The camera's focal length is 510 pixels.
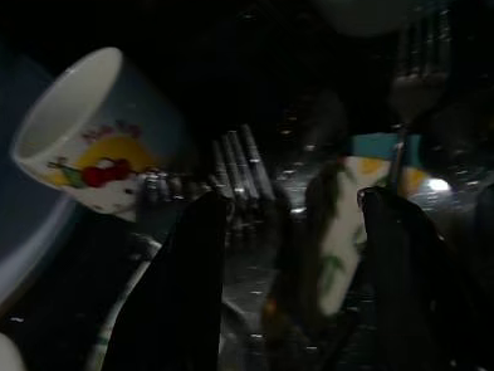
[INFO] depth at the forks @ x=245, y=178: 0.223 m
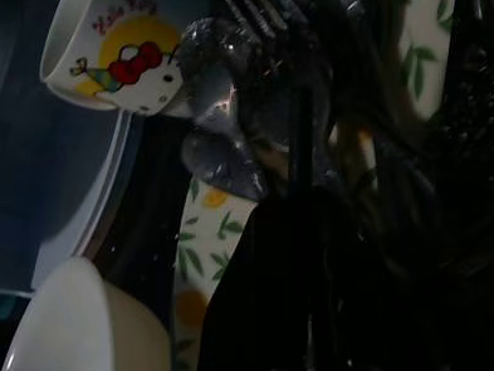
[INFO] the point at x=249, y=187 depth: 0.145 m
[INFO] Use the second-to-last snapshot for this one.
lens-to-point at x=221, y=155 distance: 0.240 m
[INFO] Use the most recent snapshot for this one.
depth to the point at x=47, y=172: 0.348 m
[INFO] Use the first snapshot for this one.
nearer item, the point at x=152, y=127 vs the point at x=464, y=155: the point at x=464, y=155
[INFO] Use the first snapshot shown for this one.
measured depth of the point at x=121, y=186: 0.286 m
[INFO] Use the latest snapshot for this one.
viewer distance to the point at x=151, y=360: 0.194 m
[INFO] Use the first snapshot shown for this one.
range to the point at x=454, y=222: 0.168 m
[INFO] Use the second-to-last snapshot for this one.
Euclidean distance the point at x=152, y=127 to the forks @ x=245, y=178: 0.084 m
